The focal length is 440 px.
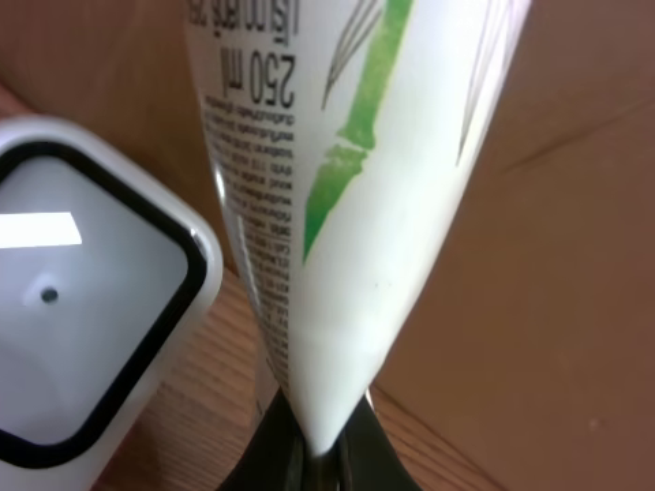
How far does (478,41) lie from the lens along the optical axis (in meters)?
0.061

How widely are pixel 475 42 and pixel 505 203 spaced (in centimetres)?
14.7

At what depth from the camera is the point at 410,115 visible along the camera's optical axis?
2.42 inches

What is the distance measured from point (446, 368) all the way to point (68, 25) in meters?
0.292

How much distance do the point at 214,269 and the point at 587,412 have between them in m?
0.267

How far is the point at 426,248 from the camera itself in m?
0.073

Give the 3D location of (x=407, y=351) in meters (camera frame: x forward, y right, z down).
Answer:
(0.304, 0.055, 0.073)

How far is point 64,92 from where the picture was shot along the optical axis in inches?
8.74

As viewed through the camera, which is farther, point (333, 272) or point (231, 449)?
point (231, 449)

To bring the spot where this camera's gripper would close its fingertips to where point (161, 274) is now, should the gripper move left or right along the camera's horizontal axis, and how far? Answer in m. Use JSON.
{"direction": "left", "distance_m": 0.059}

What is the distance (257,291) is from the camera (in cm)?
7.5

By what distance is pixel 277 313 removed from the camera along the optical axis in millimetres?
73

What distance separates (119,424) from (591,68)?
0.651 feet

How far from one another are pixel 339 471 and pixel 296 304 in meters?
0.028

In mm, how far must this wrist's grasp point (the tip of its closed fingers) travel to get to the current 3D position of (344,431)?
23

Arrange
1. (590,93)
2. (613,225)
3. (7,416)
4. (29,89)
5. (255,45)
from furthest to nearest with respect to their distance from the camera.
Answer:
(29,89) → (613,225) → (590,93) → (7,416) → (255,45)

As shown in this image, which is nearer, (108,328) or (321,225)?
(321,225)

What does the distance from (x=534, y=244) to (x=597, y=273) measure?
0.109ft

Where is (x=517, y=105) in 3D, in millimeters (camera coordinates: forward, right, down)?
(164, 71, -52)

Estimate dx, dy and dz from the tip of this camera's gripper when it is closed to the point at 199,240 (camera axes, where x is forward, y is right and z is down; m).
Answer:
(0.071, -0.048, -0.036)

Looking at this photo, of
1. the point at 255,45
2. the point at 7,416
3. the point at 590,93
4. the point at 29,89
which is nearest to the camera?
the point at 255,45

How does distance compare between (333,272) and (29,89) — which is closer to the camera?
(333,272)

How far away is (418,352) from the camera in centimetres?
30.0

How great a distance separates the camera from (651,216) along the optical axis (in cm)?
17.8

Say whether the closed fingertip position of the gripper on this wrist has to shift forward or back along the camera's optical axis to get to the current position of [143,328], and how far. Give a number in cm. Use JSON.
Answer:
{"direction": "forward", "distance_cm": 5.8}

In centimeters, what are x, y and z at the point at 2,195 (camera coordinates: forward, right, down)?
(13.6, -10.1, -1.5)

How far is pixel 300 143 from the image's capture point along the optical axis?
0.061 metres
